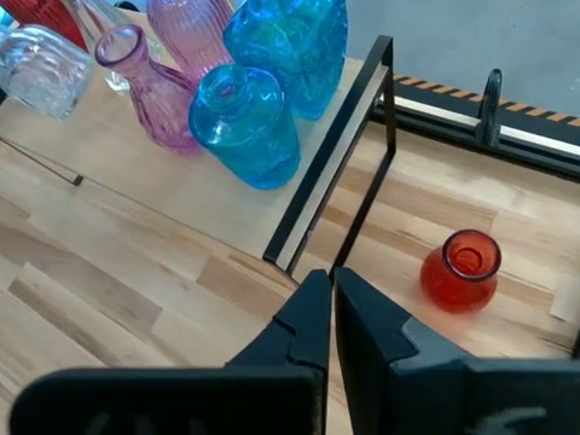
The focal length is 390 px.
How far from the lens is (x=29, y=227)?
1.860 feet

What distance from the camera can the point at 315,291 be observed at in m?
0.088

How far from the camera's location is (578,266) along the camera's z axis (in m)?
0.374

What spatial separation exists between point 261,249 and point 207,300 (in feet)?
0.607

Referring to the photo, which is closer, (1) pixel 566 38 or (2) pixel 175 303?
(2) pixel 175 303

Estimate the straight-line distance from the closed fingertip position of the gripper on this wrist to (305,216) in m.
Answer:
0.195

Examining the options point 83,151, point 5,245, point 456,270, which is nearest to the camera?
point 456,270

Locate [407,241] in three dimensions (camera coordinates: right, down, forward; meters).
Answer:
(0.128, 0.025, 0.424)

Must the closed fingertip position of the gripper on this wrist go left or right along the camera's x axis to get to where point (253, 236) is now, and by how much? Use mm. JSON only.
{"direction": "left", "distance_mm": 40}

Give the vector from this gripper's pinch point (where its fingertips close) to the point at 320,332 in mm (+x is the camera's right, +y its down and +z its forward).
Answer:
(-6, 1, -41)

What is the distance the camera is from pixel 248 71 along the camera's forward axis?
0.829 ft

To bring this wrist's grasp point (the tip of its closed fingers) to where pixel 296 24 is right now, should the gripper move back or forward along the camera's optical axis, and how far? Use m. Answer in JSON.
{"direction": "forward", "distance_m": 0.139}

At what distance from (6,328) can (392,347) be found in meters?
0.604

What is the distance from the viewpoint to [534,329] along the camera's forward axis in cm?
36.4

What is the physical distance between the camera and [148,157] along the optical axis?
0.367m

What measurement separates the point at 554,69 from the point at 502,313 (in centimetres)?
137.6

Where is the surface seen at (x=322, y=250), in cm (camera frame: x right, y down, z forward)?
(3.6, 3.7, 44.5)

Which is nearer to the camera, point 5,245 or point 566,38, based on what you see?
point 5,245

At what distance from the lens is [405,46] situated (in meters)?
1.568

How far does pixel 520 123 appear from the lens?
1303 mm

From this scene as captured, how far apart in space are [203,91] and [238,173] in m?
0.065

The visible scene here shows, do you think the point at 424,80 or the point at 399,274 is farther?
the point at 424,80

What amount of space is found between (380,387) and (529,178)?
0.431 m

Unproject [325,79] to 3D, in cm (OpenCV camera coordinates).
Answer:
(2.7, -10.4, 29.3)

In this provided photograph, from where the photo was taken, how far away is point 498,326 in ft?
1.220

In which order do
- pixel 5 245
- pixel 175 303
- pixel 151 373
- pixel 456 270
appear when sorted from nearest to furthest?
pixel 151 373 → pixel 456 270 → pixel 175 303 → pixel 5 245

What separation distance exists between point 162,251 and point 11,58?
0.260 metres
